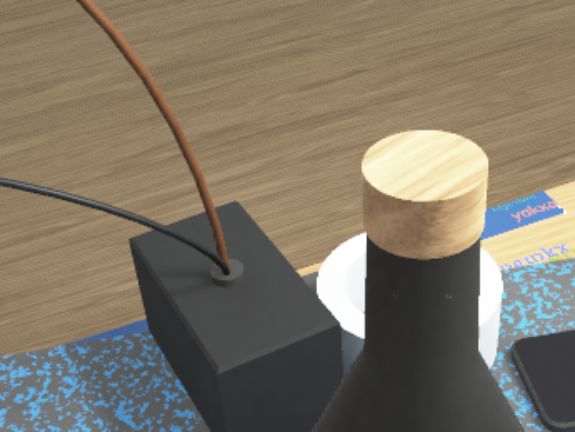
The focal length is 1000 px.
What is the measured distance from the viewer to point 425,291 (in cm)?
24.5

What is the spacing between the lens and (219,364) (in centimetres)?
50.3

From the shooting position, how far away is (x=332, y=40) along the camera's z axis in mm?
2639

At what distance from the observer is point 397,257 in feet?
0.793

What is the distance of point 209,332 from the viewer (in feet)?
1.713
